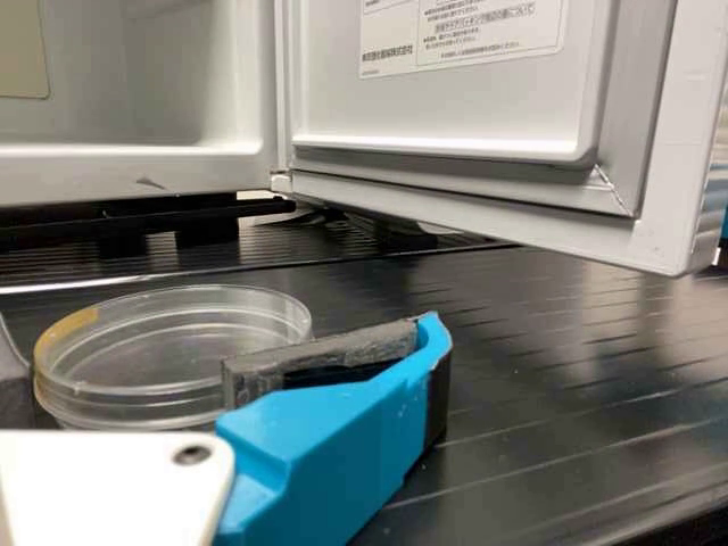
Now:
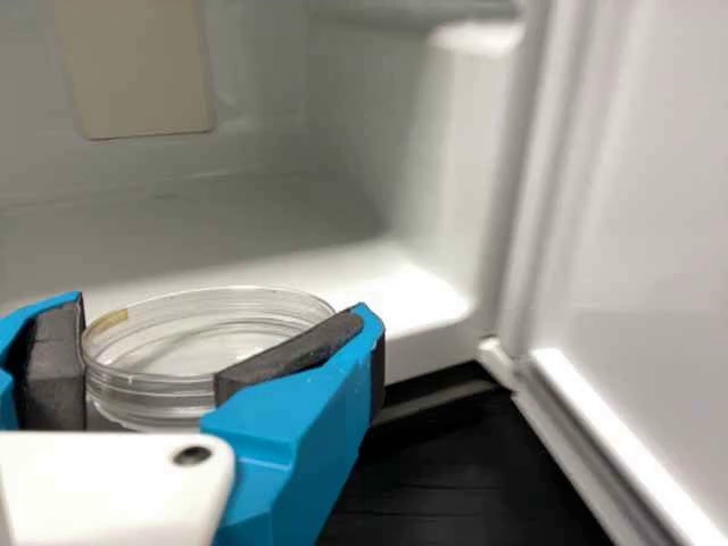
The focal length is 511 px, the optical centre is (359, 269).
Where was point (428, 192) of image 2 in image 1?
[224, 89]
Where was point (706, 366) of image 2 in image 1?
[349, 67]
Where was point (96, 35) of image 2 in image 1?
out of view
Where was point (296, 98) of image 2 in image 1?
[119, 75]
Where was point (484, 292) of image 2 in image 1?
[266, 132]
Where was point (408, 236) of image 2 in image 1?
[217, 131]
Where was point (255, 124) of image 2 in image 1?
[86, 93]
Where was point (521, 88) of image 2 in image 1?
out of view
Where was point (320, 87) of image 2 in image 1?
[138, 63]
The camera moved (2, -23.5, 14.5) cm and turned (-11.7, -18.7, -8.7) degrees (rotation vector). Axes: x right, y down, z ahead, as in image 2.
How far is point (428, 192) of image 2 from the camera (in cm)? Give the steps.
In image 1: (224, 89)
Lens distortion: small
With the camera's turn undone = (224, 89) rotated by (11.7, 18.7, 8.7) degrees = (428, -41)
Parallax in y = -41 - 192 = -233 px
Pixels from centre = -41 - 269 = -310 px
Depth = (focal length · move down - pixels from centre · move ahead) / parallax = (511 · (-23.5) - (-310) · 14.5) / (-233) = (-12008.5 - (-4495)) / (-233) = -7513.5 / (-233) = 32.2 cm
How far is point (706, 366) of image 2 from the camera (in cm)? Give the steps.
In image 1: (349, 67)
Lens distortion: small
With the camera's turn undone = (349, 67) rotated by (11.7, 18.7, 8.7) degrees = (576, -70)
Parallax in y = -70 - 366 = -436 px
Pixels from centre = -70 - 269 = -339 px
Depth = (focal length · move down - pixels from centre · move ahead) / parallax = (511 · (-23.5) - (-339) · 14.5) / (-436) = (-12008.5 - (-4915.5)) / (-436) = -7093 / (-436) = 16.3 cm
